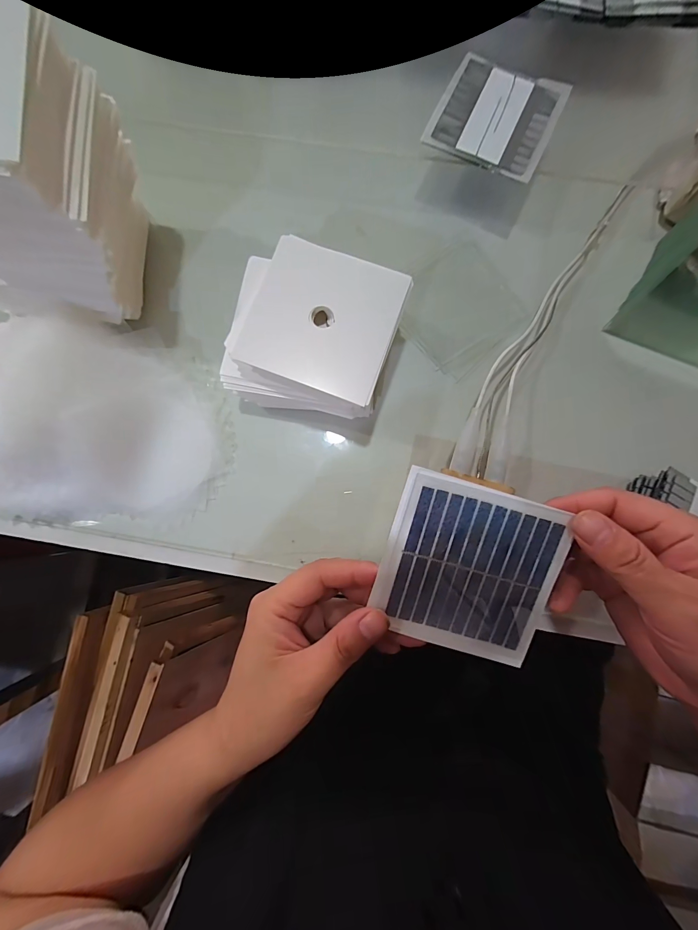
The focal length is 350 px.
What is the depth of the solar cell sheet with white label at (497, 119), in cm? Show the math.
Endpoints: (444, 92), (552, 135)
Real span ≈ 9.2 cm
Span in the image = √((552 − 444)² + (135 − 92)²) = 116 px
Depth = focal length × real span ÷ span in the image = 350 × 9.2 ÷ 116 = 27.8 cm
